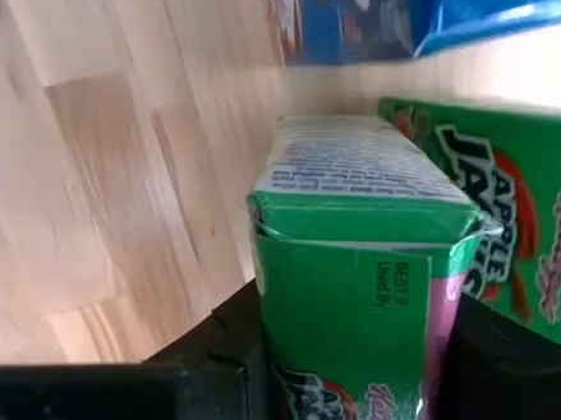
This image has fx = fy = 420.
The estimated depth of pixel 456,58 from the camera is 19 cm.
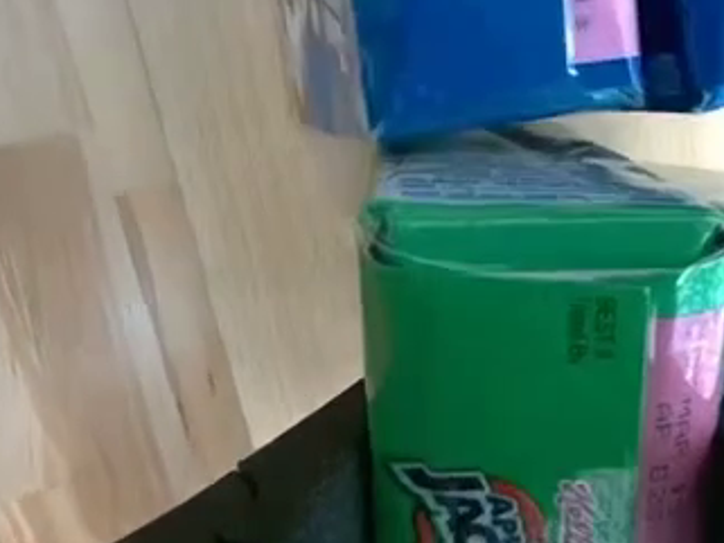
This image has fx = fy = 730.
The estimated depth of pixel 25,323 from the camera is 26 cm.
